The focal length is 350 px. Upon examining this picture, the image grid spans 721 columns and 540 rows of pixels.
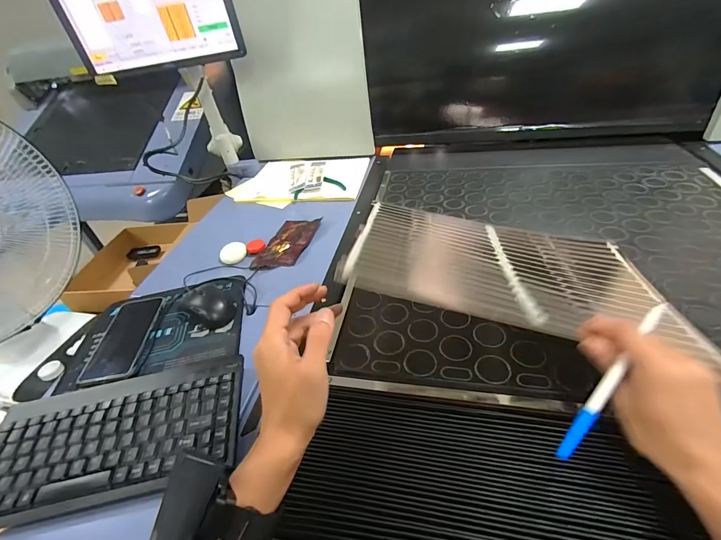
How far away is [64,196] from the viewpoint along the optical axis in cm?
83.3

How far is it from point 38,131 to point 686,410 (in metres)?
2.875

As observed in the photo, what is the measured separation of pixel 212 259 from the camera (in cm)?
72.7

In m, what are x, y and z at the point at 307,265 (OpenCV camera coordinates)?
(-0.099, -0.008, 0.655)

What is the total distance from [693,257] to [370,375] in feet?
1.779

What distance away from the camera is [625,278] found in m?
0.503

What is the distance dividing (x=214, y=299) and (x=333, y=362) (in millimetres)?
233

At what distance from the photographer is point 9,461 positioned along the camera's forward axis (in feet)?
1.274

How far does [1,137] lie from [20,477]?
75.6 centimetres

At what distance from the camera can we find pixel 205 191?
1.710m

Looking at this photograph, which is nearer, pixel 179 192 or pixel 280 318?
pixel 280 318

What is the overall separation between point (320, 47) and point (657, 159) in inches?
37.28

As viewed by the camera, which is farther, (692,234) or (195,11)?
(195,11)

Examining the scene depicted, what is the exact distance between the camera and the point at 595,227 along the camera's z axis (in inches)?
25.12

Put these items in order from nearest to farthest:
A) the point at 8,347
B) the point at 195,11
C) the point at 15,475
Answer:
1. the point at 15,475
2. the point at 195,11
3. the point at 8,347

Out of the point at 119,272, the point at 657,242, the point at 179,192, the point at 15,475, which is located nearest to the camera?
the point at 15,475

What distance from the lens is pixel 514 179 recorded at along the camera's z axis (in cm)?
81.8

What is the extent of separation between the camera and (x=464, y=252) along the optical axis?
496 millimetres

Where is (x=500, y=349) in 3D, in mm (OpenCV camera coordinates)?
(182, 104, 453)

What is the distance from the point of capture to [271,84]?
0.976 m

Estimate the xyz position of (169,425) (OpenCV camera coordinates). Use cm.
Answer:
(-21.8, 17.8, 39.9)

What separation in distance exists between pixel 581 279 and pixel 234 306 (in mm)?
519

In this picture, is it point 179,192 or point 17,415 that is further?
point 179,192
